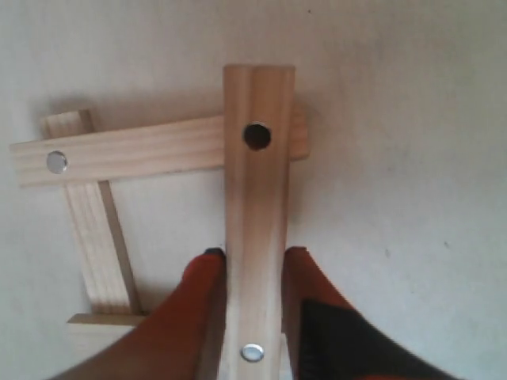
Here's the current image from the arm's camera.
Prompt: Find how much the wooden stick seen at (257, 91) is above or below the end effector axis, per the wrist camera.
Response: 6 centimetres up.

